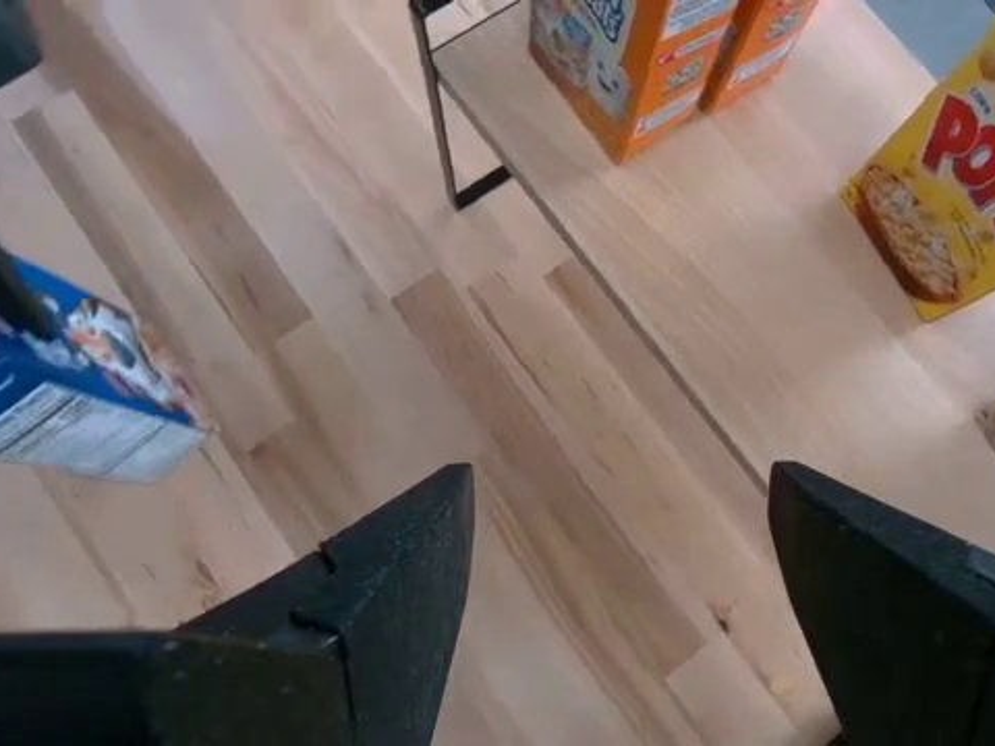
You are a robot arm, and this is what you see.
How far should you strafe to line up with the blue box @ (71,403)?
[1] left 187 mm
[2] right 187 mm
[1] left 187 mm
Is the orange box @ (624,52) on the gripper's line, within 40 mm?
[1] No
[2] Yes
[1] No
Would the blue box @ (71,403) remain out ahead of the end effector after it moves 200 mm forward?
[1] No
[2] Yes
[1] No
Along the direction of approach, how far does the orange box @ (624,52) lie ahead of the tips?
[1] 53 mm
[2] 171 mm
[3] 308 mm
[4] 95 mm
[2] 171 mm
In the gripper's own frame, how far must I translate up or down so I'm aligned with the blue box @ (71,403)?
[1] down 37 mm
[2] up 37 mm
[1] down 37 mm
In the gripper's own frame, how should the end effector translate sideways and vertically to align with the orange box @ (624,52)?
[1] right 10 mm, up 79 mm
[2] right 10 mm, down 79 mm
[1] right 10 mm, up 79 mm
